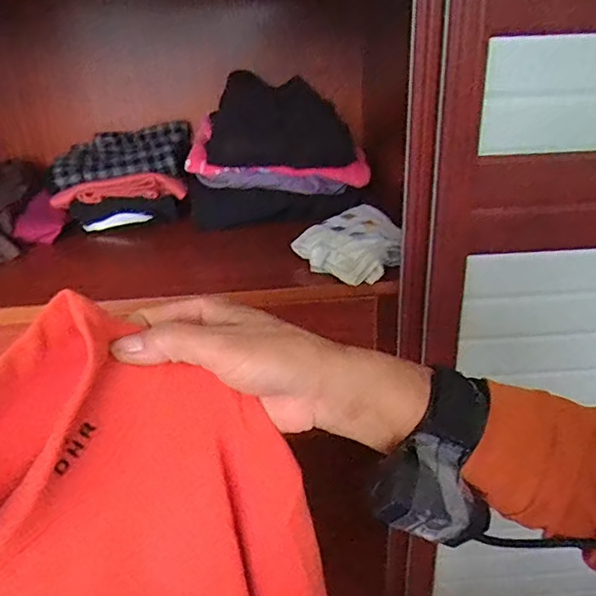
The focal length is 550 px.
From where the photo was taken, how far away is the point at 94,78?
1168 millimetres

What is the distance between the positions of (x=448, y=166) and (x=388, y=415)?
0.441 m

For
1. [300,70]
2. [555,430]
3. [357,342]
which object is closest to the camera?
[555,430]

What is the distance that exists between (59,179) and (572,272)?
872 millimetres

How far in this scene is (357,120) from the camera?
1.155 meters

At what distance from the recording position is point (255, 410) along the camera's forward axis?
31.3 centimetres

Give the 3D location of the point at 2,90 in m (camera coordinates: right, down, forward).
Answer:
(-0.608, -0.428, 1.144)

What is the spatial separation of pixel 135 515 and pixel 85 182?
2.818 ft

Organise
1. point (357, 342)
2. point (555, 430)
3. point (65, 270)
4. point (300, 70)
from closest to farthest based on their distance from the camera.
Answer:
point (555, 430)
point (357, 342)
point (65, 270)
point (300, 70)

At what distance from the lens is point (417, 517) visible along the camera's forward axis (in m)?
0.291

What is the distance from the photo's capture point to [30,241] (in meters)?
0.988

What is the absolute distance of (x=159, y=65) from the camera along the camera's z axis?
3.789 ft

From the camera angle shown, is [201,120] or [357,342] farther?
[201,120]

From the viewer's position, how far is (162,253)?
106.1 centimetres

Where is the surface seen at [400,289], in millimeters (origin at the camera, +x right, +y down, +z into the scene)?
(144, -13, 779)

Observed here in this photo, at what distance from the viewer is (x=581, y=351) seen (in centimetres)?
81.3

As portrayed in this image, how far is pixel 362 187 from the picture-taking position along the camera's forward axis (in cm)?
105.0

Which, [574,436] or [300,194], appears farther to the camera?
[300,194]

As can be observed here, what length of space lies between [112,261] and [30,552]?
0.856 meters

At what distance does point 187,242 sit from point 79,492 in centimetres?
83.0

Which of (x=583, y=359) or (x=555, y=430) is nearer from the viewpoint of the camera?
(x=555, y=430)

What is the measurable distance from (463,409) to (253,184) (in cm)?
78.9

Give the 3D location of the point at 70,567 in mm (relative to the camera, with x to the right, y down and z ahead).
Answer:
(-108, 128, 263)
